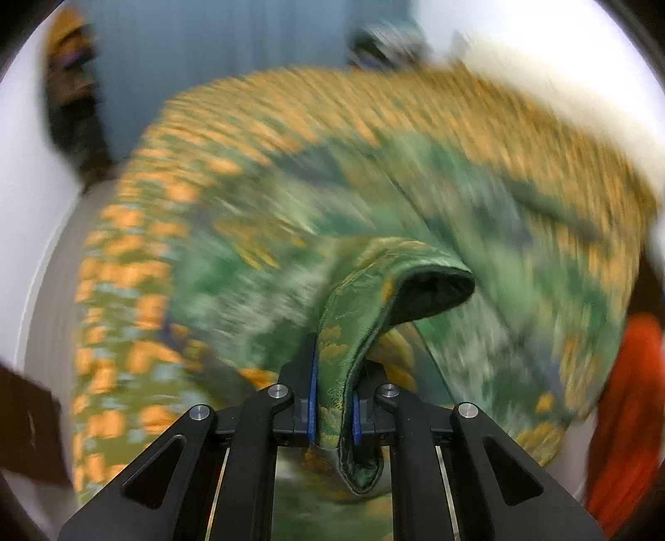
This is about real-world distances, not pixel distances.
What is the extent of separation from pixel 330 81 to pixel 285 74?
38.1 centimetres

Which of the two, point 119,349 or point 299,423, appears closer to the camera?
point 299,423

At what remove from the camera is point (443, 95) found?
1.087 m

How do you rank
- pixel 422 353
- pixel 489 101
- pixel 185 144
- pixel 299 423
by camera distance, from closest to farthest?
pixel 299 423 < pixel 422 353 < pixel 185 144 < pixel 489 101

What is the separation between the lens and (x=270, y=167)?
0.420m

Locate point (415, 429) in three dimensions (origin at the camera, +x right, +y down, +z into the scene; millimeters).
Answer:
(25, 44, 61)

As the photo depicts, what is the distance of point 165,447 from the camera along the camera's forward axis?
0.165 feet

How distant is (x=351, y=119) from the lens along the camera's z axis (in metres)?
0.684

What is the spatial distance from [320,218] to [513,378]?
31.5 cm

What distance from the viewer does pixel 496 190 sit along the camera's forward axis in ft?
1.369

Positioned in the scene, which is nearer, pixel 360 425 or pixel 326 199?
pixel 360 425

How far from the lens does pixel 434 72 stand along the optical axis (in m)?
1.176

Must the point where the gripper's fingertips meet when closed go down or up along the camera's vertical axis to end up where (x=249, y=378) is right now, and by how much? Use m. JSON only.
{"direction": "down", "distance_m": 0.067}

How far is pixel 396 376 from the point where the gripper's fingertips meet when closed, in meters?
0.119

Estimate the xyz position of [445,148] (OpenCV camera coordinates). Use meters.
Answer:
(0.275, -0.298, 0.510)

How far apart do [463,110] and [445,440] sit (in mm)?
1347

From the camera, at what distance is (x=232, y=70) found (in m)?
1.539

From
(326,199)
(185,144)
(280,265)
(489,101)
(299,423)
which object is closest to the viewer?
(299,423)

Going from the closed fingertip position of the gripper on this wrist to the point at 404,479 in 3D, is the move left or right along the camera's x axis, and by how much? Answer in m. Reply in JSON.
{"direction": "right", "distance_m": 0.019}

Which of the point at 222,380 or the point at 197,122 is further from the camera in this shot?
the point at 197,122

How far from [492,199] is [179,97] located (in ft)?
5.011

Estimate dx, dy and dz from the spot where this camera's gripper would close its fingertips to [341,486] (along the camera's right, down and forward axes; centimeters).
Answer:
(0.9, 13.0, 2.1)

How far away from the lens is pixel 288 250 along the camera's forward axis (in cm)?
30.9

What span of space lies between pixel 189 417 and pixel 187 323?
0.801 feet

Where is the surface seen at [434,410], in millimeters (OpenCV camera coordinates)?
(36, 46, 74)

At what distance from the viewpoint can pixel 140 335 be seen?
0.260 meters

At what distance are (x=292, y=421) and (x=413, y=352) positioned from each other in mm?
188
